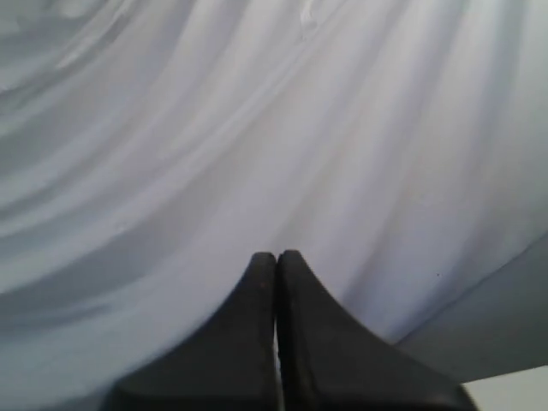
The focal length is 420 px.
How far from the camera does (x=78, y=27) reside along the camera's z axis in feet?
2.849

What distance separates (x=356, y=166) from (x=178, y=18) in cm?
48.2

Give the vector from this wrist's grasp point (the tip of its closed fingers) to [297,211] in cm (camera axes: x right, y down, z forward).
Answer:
(5.2, 2.3, 78.3)

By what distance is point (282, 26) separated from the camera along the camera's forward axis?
866mm

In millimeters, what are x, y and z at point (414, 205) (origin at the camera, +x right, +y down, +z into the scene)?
(298, 39, 887)

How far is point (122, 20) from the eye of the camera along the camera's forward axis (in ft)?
2.901

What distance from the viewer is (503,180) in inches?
34.32

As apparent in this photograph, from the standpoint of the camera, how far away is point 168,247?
0.945m

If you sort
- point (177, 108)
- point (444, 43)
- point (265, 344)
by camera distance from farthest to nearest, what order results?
point (177, 108), point (444, 43), point (265, 344)

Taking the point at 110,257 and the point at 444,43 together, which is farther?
the point at 110,257

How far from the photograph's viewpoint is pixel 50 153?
2.958 feet

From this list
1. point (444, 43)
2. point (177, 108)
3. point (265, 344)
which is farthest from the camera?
point (177, 108)

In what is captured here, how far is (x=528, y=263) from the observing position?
2.934 ft

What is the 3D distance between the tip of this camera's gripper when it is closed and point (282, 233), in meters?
0.792

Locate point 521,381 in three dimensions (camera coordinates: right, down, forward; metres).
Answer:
(0.374, 0.292, 0.637)

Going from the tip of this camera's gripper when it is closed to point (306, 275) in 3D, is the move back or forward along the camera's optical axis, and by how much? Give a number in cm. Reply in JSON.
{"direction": "back", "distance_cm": 1.9}

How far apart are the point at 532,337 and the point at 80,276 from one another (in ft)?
3.272

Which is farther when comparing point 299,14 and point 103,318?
point 103,318

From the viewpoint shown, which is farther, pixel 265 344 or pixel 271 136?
pixel 271 136

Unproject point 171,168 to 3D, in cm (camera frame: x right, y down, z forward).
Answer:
(-22.1, -4.0, 92.3)

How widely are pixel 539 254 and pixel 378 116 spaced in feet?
1.460

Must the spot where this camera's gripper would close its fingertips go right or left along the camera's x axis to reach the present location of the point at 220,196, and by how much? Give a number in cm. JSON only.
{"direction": "left", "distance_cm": 11.6}

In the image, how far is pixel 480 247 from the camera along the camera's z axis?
0.892 meters

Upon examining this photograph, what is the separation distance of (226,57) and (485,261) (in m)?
0.694

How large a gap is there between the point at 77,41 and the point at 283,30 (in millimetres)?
423

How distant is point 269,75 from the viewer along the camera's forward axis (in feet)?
2.887

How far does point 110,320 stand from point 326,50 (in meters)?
0.757
